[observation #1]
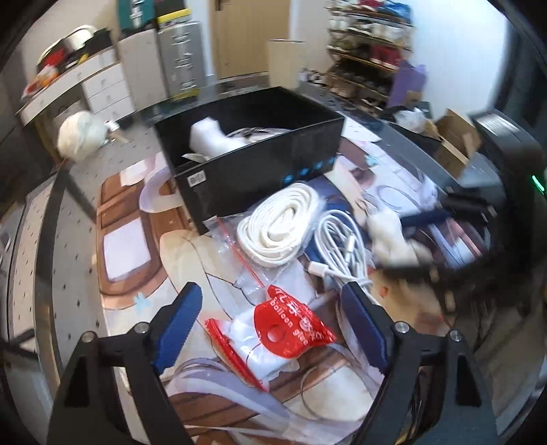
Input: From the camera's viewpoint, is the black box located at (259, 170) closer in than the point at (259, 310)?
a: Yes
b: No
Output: b
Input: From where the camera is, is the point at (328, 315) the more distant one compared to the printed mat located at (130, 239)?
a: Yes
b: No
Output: b
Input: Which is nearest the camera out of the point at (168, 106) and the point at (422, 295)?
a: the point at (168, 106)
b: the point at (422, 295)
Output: b
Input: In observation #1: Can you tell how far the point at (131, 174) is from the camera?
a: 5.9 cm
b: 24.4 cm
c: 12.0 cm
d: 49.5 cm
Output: b
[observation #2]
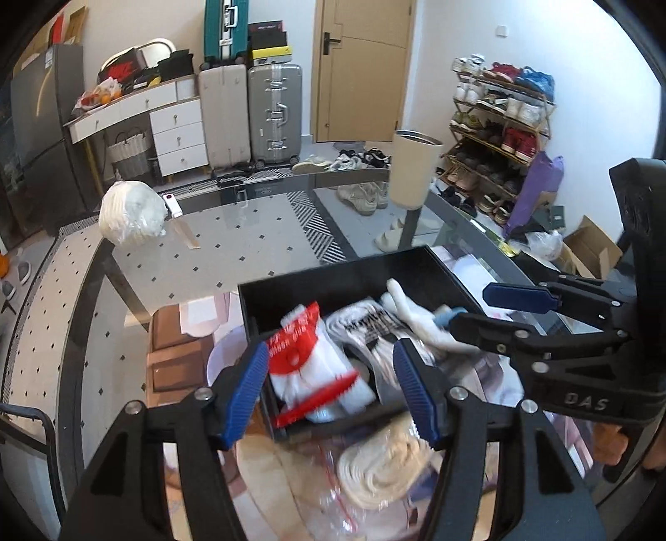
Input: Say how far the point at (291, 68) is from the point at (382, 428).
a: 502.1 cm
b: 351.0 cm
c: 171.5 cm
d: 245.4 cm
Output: c
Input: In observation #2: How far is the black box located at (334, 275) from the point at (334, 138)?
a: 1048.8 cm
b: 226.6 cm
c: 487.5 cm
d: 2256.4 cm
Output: b
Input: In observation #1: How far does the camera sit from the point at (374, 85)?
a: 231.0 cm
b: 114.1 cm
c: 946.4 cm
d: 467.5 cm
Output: b
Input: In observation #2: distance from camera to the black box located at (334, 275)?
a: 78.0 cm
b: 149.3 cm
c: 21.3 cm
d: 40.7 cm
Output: c
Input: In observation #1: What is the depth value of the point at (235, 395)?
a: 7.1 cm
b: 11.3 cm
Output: b
